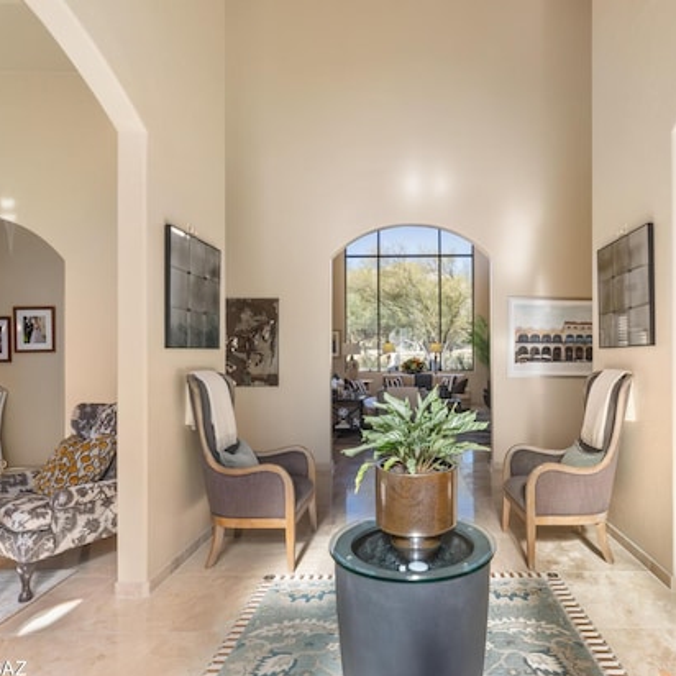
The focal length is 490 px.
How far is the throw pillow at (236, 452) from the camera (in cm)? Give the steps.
Endpoints: (219, 458), (257, 458)
Physical size ≈ 27.1 cm
Apparent size = 257 - 219 = 38 px
Distance from the camera = focal length × physical size / apparent size = 490 × 27.1 / 38 = 349.4 cm
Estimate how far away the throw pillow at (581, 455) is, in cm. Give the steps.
Endpoints: (562, 455), (603, 455)
Physical size ≈ 30.2 cm
Apparent size = 603 - 562 = 41 px
Distance from the camera = focal length × physical size / apparent size = 490 × 30.2 / 41 = 360.9 cm
